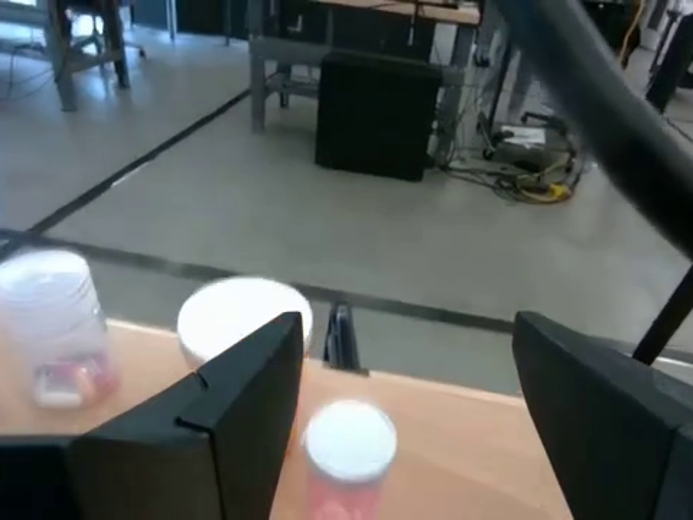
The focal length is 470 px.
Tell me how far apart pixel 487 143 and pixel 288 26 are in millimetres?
1391

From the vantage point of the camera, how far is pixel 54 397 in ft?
0.67

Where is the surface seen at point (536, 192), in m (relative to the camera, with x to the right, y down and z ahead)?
(1.106, -0.391, 2.674)

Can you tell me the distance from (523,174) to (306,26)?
150.9 centimetres

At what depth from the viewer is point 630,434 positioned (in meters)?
0.07

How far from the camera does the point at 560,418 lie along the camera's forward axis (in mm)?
84

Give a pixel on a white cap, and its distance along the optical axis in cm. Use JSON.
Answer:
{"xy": [348, 455], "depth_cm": 13.0}

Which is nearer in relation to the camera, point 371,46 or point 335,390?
point 335,390

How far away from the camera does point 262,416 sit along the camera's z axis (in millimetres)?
77

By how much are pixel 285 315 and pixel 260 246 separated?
1885 mm

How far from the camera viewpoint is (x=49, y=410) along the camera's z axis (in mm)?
205

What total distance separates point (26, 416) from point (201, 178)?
2.33m

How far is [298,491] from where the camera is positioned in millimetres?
185

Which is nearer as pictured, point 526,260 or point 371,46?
point 526,260

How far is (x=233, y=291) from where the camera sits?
0.571ft

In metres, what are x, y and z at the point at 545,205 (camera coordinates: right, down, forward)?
(1.095, -0.299, 2.531)

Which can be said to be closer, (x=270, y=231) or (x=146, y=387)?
(x=146, y=387)

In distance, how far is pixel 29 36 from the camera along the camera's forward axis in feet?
10.46
